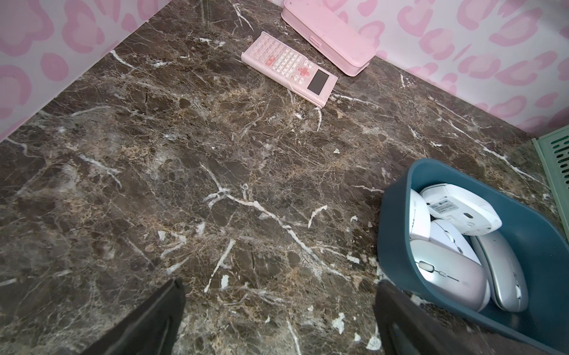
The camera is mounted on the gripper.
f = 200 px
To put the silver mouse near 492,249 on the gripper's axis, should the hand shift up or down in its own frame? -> down
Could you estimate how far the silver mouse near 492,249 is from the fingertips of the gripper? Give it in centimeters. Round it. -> 36 cm
